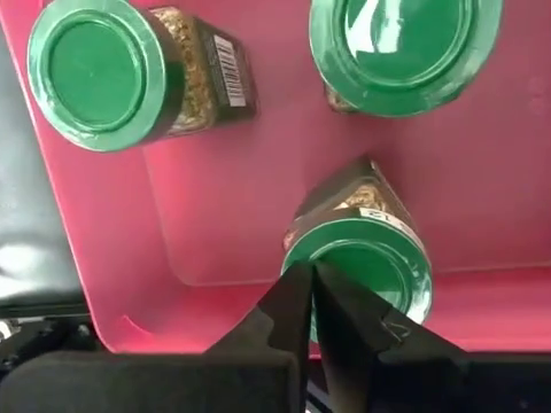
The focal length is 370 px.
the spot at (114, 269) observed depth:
20 cm.
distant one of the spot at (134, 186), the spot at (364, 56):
The spot at (134, 186).
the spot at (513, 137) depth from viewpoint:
19 cm.
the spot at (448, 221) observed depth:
21 cm.
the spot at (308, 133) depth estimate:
21 cm.
